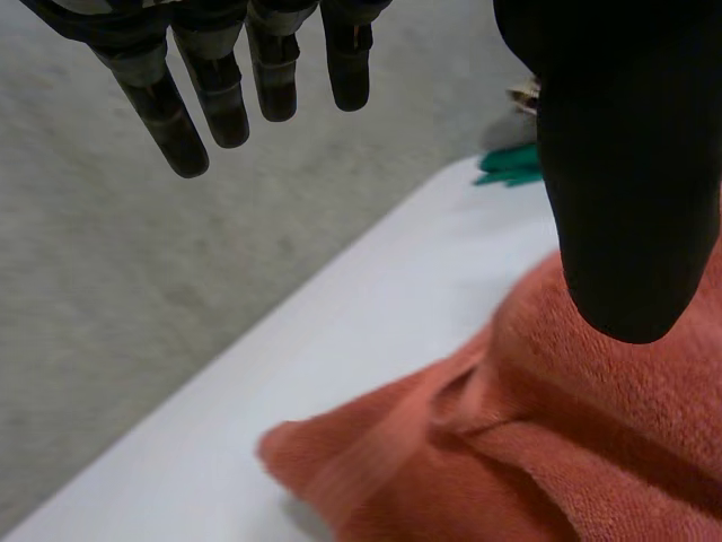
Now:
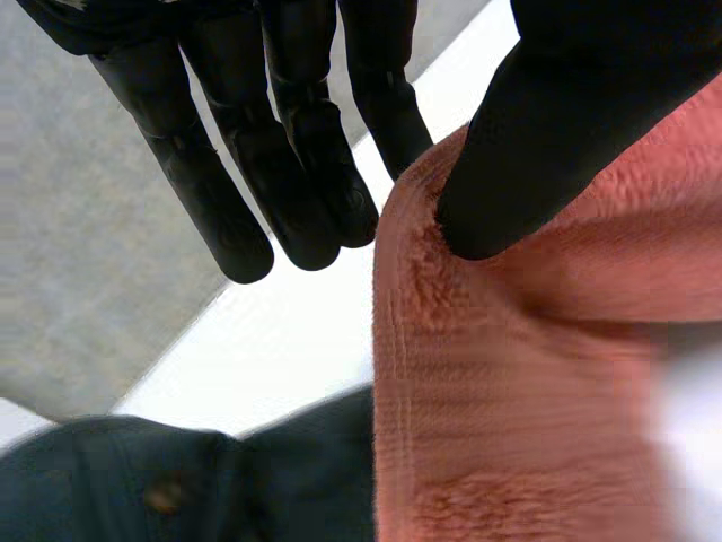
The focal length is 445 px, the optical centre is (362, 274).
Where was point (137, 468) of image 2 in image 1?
out of view
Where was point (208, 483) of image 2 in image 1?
out of view
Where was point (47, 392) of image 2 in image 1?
out of view
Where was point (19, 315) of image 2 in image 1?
out of view
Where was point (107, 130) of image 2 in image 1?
out of view
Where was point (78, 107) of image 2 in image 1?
out of view
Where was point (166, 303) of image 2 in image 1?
out of view
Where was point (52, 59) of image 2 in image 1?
out of view
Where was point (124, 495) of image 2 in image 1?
out of view
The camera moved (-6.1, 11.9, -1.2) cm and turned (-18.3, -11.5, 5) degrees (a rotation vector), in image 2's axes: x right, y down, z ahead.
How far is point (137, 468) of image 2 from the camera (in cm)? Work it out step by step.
Match in image 1: out of view, so can't triangulate
Depth ≈ 17.8 cm
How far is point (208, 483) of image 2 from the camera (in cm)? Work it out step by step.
Match in image 1: out of view, so can't triangulate
Depth ≈ 18.9 cm
